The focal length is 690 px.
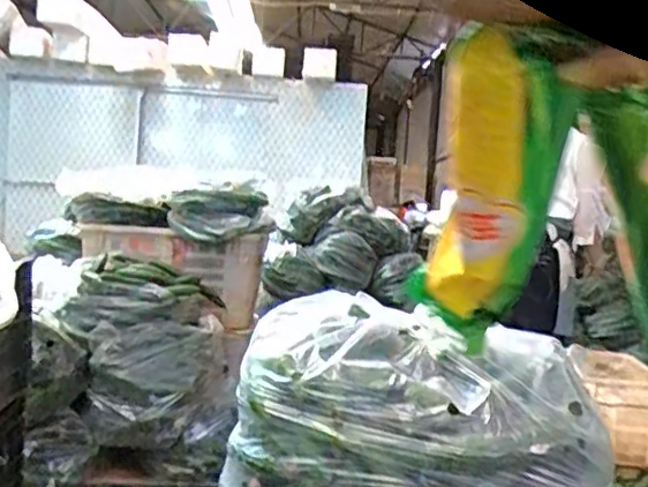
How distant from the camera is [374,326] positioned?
2.590 feet

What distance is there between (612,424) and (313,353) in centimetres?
210.0

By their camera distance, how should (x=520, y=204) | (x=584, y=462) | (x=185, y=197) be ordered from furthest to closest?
(x=185, y=197) → (x=584, y=462) → (x=520, y=204)

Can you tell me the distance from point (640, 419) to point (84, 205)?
6.734 feet

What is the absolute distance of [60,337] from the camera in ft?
5.666

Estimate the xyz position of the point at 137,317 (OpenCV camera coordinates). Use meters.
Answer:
(-0.496, 0.198, 1.832)

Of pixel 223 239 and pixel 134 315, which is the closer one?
pixel 134 315

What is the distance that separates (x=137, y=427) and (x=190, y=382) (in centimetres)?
17.6

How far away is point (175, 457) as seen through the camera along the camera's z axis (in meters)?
1.852

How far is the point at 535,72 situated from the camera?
0.776 ft

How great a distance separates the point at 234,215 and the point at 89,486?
879mm

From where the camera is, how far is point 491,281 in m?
0.302

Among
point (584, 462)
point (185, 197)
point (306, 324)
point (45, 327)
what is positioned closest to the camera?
point (584, 462)

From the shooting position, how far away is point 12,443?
1.058 metres

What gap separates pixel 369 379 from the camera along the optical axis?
0.736 meters

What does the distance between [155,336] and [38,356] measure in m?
0.291

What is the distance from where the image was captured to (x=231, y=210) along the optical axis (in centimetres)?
216.3

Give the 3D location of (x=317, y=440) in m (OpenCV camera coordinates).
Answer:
(-0.007, 0.208, 0.728)

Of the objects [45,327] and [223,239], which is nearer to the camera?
[45,327]

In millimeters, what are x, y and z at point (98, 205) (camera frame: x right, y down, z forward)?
(-715, -119, 2182)

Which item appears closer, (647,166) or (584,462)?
(647,166)

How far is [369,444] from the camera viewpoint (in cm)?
72.0

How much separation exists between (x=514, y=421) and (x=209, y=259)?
1567 mm
